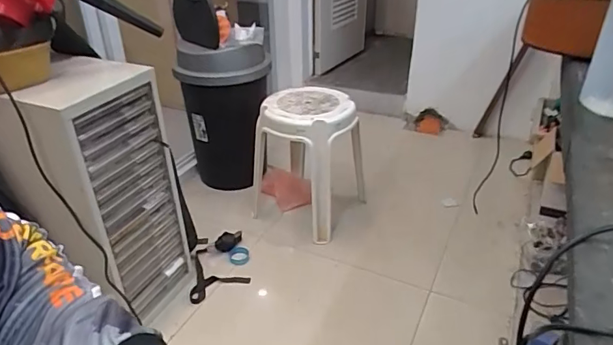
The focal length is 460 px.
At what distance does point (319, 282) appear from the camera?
5.048ft

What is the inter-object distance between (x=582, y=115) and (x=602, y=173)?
6.57 inches

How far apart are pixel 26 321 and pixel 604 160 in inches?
26.14

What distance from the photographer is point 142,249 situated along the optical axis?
4.239ft

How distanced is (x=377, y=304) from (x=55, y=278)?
121.5 centimetres

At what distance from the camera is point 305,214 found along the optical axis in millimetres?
1793

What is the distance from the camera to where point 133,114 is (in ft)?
3.754

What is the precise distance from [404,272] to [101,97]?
1039mm

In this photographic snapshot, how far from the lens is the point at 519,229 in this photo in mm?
1656

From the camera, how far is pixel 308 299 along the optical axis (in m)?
1.515

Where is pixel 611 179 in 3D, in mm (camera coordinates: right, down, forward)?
(369, 9, 573)

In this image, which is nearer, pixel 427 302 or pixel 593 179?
pixel 593 179

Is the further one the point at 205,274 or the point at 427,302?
the point at 205,274

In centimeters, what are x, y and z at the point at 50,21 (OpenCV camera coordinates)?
(-58.2, -34.4, 104.1)

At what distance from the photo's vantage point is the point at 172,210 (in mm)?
1367

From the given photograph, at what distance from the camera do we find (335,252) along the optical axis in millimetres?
1609

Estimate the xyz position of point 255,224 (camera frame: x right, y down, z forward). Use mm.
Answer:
(-201, 200, 1804)

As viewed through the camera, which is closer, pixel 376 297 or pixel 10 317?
pixel 10 317

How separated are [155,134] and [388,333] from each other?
87.7 centimetres

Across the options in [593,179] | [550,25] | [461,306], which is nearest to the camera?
[593,179]

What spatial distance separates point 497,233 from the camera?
1.633 meters

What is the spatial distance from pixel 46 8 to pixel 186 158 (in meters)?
1.056

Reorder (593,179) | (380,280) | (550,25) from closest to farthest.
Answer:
(593,179) < (550,25) < (380,280)
